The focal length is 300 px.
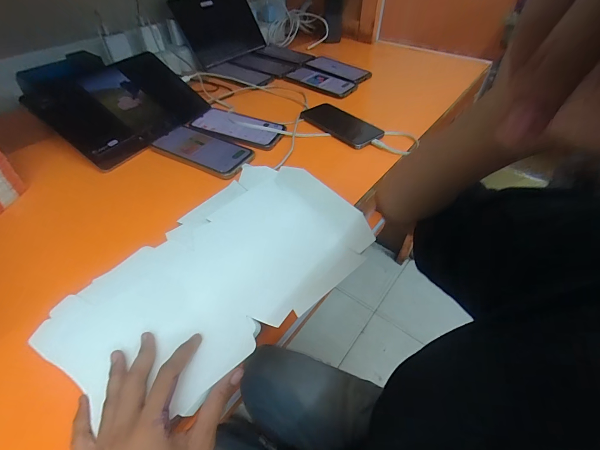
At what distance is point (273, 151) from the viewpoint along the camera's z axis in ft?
1.685

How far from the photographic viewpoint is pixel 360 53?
0.834 metres

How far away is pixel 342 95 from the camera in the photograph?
0.662 metres

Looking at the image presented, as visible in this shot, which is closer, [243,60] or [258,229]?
[258,229]

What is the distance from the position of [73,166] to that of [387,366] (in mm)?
1101

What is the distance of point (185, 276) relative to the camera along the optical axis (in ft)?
1.081

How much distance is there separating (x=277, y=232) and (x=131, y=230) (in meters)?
0.237

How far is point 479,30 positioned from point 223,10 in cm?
84.7

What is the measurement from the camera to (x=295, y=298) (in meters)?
0.316

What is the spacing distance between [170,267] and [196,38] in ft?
2.323

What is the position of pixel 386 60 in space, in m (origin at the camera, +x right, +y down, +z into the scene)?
(0.243, -0.464, 0.836)

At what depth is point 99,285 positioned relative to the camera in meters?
0.316

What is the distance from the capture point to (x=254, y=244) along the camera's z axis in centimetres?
36.6

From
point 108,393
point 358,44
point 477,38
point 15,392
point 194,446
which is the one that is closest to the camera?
point 194,446

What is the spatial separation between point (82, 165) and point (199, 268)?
0.289 meters

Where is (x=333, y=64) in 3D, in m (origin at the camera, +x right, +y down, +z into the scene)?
(0.085, -0.402, 0.745)

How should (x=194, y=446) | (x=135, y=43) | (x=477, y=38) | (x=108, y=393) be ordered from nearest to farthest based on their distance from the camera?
(x=194, y=446) < (x=108, y=393) < (x=135, y=43) < (x=477, y=38)

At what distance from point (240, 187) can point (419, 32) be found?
0.857 metres

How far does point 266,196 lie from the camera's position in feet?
1.331

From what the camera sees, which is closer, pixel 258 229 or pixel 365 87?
pixel 258 229

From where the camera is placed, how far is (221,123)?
1.769ft

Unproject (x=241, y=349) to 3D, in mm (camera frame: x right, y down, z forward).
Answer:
(-55, 116, 275)

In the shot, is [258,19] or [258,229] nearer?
[258,229]
